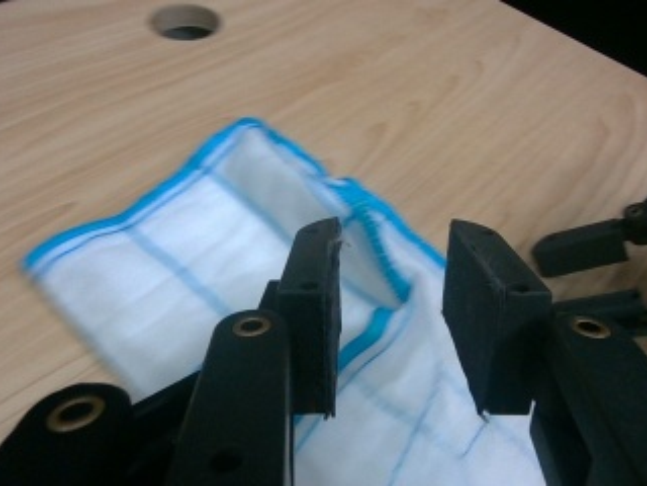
**Which is closer: the surface at (431,327), the surface at (164,365)? Tell me briefly.**
Going with the surface at (164,365).

**Please determine whether the surface at (399,468) is closer to the camera than the surface at (11,248). Yes or no?**
yes

**Would you say the surface at (85,154) or the surface at (389,329) is farther from the camera? Tell me briefly.**
The more distant is the surface at (85,154).

**Find the depth of the surface at (65,235). Give it in millimeters. Tell me briefly.**
196 mm.

**Please determine how far apart the surface at (11,248) and the surface at (164,365) are. Give it in millimeters. Tell me briefly.**
Roughly 98 mm in a straight line.

